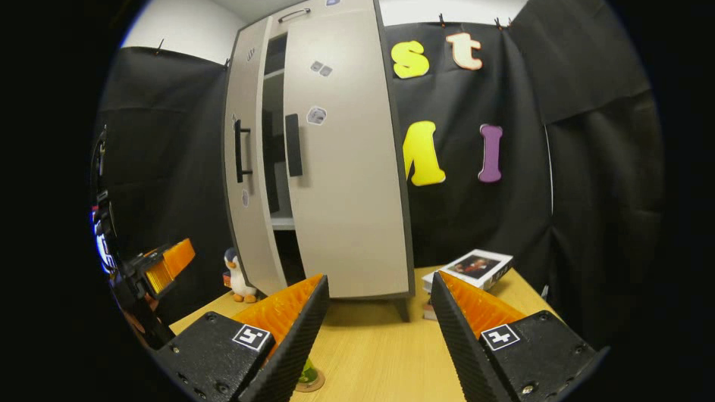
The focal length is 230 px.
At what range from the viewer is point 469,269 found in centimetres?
52.7

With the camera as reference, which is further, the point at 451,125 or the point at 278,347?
the point at 451,125

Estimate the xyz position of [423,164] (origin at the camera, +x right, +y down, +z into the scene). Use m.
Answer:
(0.275, -0.173, 0.928)

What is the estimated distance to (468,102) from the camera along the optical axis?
840mm

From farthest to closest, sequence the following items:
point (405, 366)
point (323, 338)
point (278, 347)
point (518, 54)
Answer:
point (518, 54) > point (323, 338) > point (405, 366) > point (278, 347)

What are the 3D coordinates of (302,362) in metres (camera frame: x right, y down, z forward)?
(-0.029, 0.090, 0.080)

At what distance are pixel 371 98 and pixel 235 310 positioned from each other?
790mm

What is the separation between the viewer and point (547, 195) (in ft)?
2.636

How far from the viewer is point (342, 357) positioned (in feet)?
1.251

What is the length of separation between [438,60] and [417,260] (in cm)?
108.3

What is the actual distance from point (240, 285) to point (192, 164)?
0.683m

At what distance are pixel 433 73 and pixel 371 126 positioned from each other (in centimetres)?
73.4

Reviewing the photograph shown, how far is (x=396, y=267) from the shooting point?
445 mm

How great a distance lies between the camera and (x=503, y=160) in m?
0.848

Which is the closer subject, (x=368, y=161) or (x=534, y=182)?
(x=368, y=161)

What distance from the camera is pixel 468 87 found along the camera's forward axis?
824 mm

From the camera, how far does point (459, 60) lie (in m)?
0.805

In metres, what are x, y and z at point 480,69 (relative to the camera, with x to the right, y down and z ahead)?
(0.572, -0.723, 0.789)

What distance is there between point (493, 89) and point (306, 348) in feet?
3.864

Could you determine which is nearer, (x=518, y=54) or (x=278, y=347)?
(x=278, y=347)

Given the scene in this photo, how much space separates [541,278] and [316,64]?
143.2 centimetres

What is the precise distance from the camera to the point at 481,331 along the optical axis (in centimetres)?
7.5

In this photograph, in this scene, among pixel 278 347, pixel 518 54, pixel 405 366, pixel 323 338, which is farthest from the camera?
pixel 518 54
